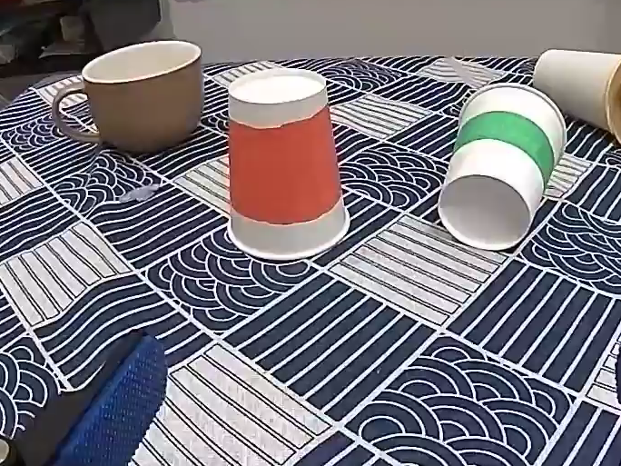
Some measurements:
(1) Please say whether the green-banded cup near (504, 164) is narrow enough for gripper fingers that open to 100 mm.
[a] Yes
[b] No
Solution: a
(2) Given that the green-banded cup near (504, 164) won't move, must the brown ceramic mug near (145, 105) go left or right to reach it?
[a] right
[b] left
Solution: a
(3) Check this for me: is the orange-banded paper cup near (286, 169) wider than 80 mm?
[a] No
[b] Yes
Solution: a
(4) For the brown ceramic mug near (145, 105) to end up at the orange-banded paper cup near (286, 169), does it shift right or left?
[a] left
[b] right
Solution: b
